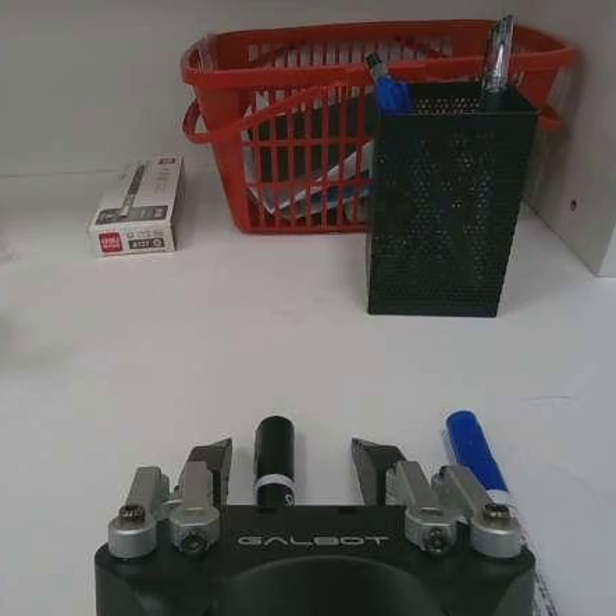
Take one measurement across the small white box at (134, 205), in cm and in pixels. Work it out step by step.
Real size ≈ 5.9 cm
Endpoints: (99, 205), (177, 205)
Size in pixels = 177 − 99 = 78 px
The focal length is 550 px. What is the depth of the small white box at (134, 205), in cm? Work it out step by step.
Distance = focal length × real size / size in pixels = 550 × 5.9 / 78 = 41.6 cm
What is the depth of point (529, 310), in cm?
30.6
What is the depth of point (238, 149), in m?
0.352
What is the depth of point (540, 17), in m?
0.392
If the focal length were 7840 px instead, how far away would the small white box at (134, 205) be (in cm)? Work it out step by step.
Distance = focal length × real size / size in pixels = 7840 × 5.9 / 78 = 593.0 cm
